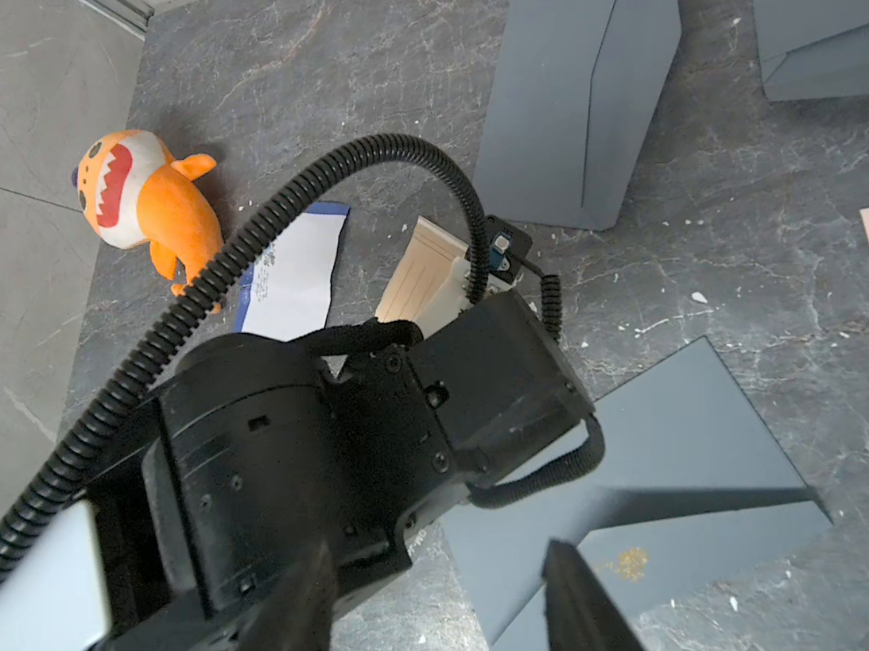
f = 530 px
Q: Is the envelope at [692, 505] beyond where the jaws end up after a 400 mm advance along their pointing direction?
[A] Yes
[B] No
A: B
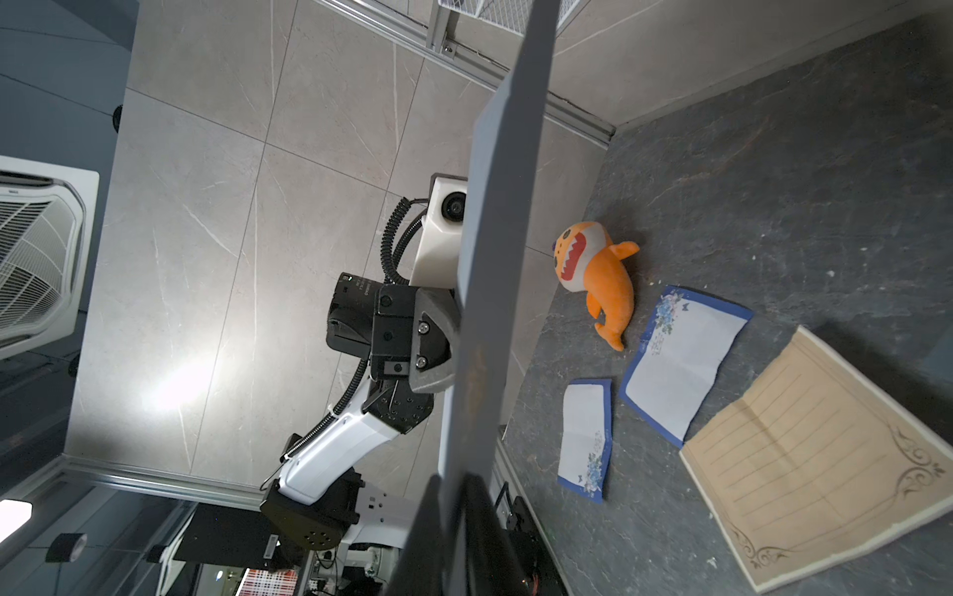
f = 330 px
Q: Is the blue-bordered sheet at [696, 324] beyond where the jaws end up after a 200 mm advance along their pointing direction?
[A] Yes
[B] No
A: A
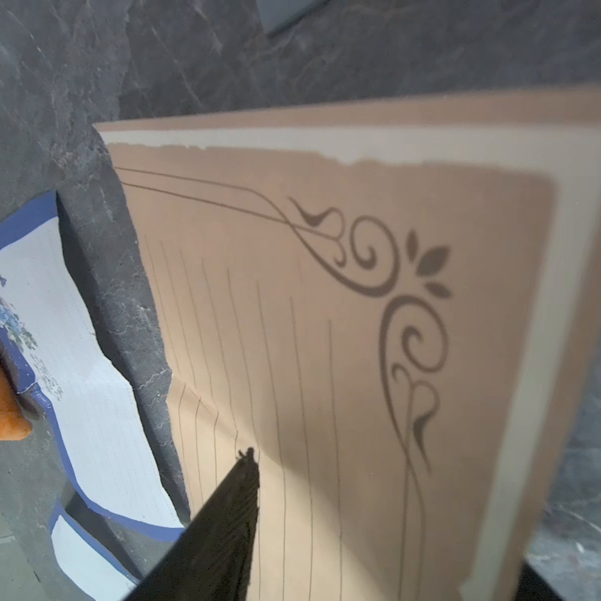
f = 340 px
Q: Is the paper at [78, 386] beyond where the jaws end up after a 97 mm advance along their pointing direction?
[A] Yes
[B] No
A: B
